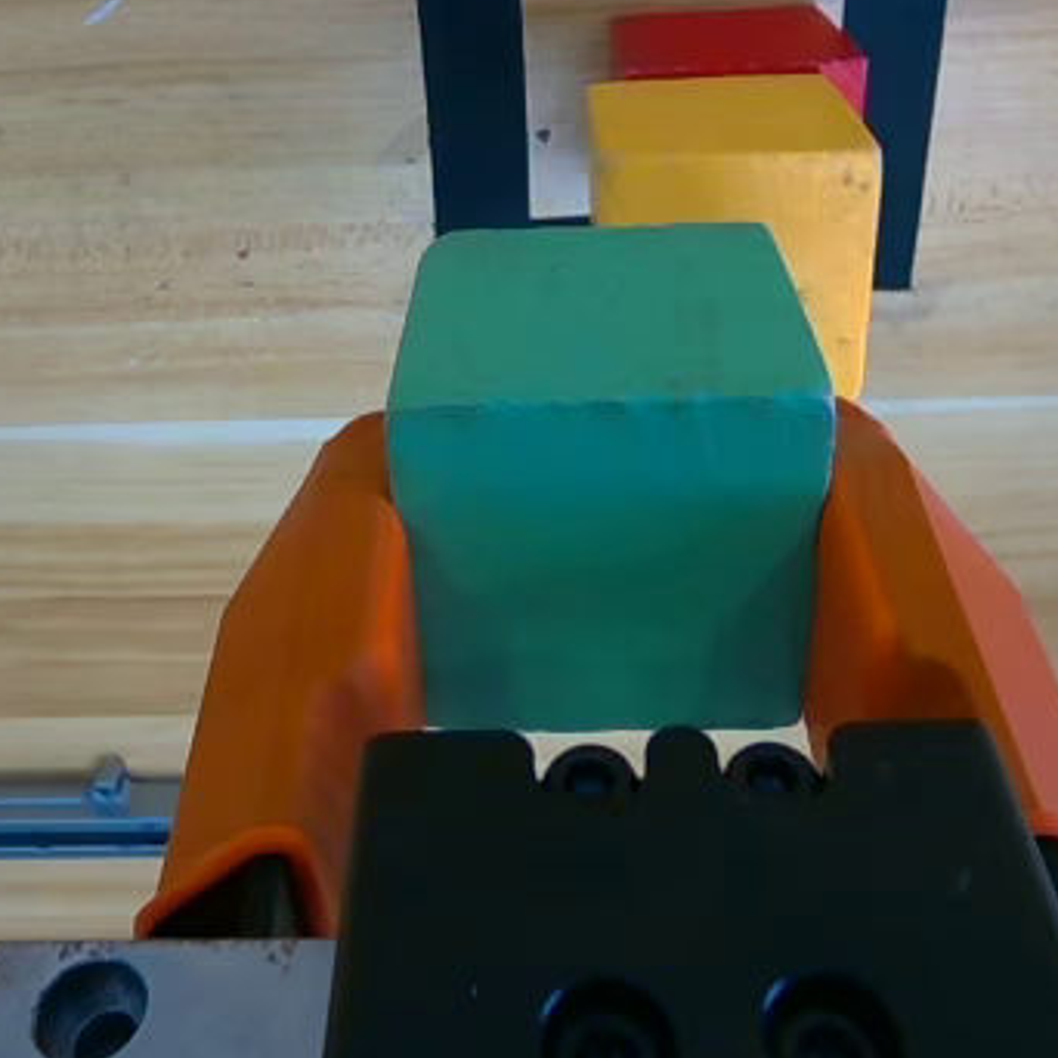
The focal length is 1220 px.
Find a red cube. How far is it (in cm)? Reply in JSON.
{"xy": [734, 41], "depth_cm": 21.4}
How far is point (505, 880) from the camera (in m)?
0.069
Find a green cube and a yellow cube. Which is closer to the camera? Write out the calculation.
Green cube: at (610, 459), depth: about 11.2 cm
Yellow cube: at (740, 199), depth: about 16.9 cm
Comparison: 11.2 < 16.9
Closer: green cube
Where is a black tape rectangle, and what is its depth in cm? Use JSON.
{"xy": [468, 1], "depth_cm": 23.4}
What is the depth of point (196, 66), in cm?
24.1
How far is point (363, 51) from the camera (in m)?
0.239
